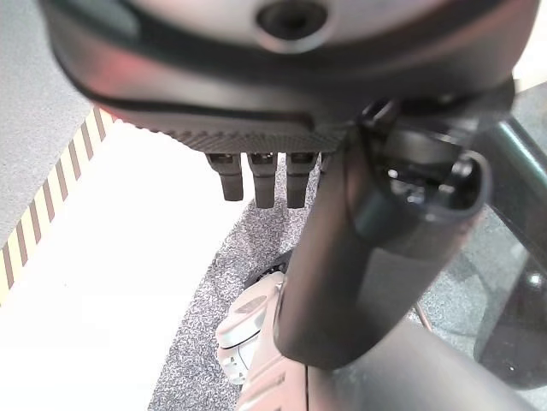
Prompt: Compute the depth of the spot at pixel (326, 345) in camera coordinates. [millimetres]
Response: 104

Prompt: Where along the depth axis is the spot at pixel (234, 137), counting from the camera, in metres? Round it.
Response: 0.07

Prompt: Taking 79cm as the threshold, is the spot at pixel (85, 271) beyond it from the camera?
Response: No.

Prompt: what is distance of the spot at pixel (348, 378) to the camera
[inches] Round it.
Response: 4

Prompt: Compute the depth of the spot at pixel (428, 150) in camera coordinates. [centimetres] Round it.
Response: 5

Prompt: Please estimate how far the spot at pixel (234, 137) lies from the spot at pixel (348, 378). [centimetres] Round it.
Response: 11

